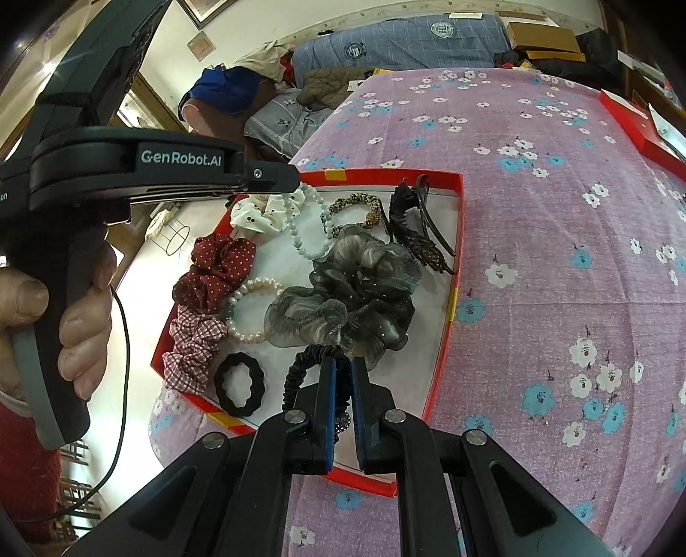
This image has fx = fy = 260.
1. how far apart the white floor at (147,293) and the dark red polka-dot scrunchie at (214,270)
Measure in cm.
It comes to 239.0 centimeters.
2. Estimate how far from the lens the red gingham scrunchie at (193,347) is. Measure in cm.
Maybe 21.1 centimeters.
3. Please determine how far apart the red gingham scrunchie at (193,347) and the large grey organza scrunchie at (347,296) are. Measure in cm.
They're about 15.1 centimeters apart.
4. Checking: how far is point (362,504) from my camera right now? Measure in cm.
13.8 centimeters from the camera.
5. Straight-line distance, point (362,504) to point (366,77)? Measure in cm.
My estimate is 173.7 centimeters.
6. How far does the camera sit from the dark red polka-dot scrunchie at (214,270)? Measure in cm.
I'd estimate 24.5 centimeters.
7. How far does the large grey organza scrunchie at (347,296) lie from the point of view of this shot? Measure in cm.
Estimated at 17.4 centimeters.
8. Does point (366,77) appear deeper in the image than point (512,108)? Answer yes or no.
Yes
